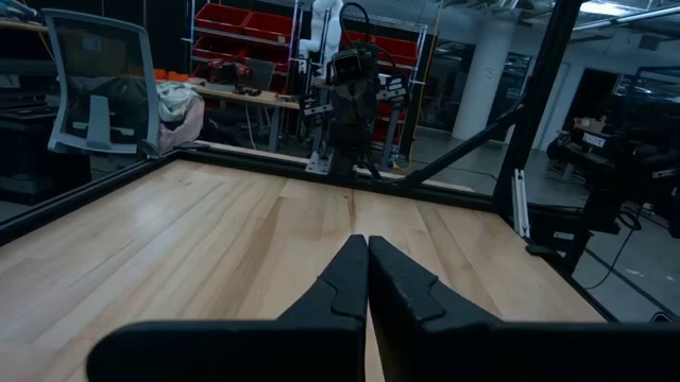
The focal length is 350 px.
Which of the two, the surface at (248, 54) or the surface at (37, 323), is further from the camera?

The surface at (248, 54)

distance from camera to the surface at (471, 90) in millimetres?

4716 millimeters

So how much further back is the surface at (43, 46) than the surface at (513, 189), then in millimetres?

2255 millimeters

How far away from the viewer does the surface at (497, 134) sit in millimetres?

719 millimeters

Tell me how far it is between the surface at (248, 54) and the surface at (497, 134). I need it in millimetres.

3282 millimeters

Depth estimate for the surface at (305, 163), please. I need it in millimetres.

812 millimeters

